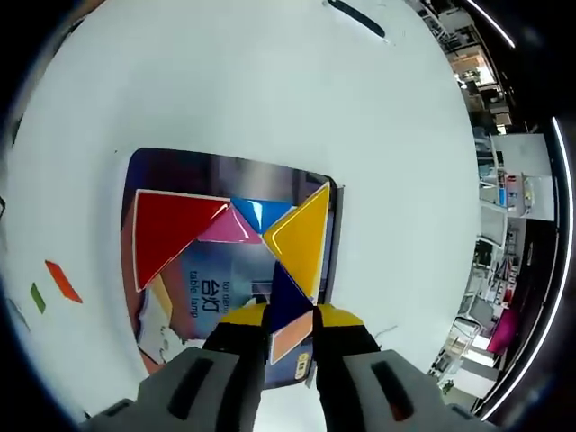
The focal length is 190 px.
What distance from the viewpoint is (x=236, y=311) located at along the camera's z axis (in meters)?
0.09

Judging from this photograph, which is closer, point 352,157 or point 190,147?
point 190,147

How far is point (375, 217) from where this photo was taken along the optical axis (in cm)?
18.5

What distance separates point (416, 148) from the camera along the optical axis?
21.6 cm

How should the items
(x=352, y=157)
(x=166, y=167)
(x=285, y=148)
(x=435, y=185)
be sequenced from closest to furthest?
1. (x=166, y=167)
2. (x=285, y=148)
3. (x=352, y=157)
4. (x=435, y=185)

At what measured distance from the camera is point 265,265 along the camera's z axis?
12.1cm

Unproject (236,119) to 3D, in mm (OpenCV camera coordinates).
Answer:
(-41, -73, 125)

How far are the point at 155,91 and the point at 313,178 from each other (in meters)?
0.15

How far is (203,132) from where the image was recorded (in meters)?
0.12

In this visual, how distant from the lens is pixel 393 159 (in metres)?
0.19

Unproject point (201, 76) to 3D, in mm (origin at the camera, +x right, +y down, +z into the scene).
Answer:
(-72, -113, 110)

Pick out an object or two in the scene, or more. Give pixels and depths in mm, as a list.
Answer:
- pattern sheet (225, 175): 110 mm
- dark blue triangle (288, 299): 128 mm
- small pink triangle (229, 230): 111 mm
- red triangle (170, 230): 97 mm
- yellow triangle (301, 236): 131 mm
- small blue triangle (260, 213): 119 mm

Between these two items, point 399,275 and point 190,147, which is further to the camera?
point 399,275

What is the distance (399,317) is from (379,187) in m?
0.20

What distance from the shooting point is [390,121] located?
7.52 inches

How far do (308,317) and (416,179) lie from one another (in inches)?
8.62

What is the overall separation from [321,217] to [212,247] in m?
0.08

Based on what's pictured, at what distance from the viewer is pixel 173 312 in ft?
0.32
